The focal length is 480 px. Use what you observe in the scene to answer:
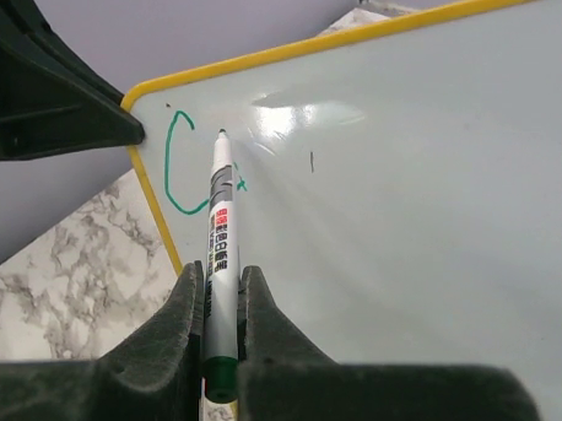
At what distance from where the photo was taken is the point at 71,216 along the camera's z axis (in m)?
0.663

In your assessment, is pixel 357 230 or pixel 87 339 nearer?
pixel 357 230

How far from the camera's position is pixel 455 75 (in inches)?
8.08

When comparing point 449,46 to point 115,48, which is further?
point 115,48

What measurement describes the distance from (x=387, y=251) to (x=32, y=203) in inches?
23.37

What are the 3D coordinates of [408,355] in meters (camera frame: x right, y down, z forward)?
(0.073, 0.084, 0.282)

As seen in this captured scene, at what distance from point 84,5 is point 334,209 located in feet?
1.660

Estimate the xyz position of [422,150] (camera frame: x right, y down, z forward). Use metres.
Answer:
(0.064, -0.027, 0.224)

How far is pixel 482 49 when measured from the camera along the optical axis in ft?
0.650

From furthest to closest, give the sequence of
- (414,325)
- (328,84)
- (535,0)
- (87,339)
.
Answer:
1. (87,339)
2. (414,325)
3. (328,84)
4. (535,0)

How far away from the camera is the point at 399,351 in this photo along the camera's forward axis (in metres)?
0.283

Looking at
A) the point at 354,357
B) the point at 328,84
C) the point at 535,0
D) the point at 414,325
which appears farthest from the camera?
the point at 354,357

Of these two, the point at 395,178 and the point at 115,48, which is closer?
the point at 395,178

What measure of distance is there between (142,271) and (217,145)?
383mm

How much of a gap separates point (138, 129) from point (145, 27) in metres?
0.456

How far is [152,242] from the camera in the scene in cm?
57.2

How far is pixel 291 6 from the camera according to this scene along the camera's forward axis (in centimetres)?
76.1

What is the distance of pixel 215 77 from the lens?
23.4 cm

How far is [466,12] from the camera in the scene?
0.193 metres

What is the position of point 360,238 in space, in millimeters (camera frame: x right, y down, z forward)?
(41, 15, 254)

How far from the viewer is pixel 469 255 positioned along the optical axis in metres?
0.244

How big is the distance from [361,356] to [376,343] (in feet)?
0.049

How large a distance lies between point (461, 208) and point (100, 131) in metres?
0.190
